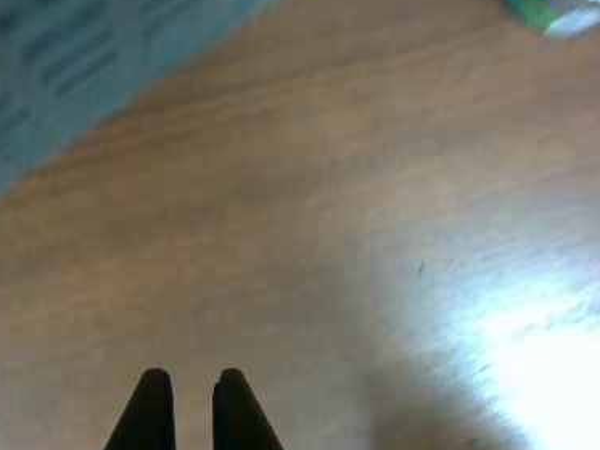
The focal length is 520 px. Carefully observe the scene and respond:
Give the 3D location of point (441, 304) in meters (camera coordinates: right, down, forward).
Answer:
(0.089, 0.051, 0.355)

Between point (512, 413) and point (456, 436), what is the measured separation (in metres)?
0.041

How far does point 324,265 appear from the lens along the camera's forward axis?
1.109 ft

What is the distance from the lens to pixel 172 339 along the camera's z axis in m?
0.316

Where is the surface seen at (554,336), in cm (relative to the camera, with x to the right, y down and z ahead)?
(16.4, 7.3, 37.3)

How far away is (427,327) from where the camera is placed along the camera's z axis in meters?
0.353

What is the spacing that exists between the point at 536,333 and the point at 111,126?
1.001 ft

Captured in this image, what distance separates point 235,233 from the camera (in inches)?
12.81

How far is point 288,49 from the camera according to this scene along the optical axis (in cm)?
33.5

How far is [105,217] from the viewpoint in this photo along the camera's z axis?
30.7 cm

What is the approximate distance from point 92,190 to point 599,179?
1.094 feet

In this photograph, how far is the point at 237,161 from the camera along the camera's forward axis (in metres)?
0.326

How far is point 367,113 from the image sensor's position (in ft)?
1.136

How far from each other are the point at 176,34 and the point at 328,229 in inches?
6.22

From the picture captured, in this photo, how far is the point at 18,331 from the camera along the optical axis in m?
0.294

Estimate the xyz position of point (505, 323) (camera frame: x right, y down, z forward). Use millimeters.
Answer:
(132, 64, 365)

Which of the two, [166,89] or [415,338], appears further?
[415,338]

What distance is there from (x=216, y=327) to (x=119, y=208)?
95 mm

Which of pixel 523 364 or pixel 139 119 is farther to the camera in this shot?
pixel 523 364

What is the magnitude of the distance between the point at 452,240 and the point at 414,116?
0.084m
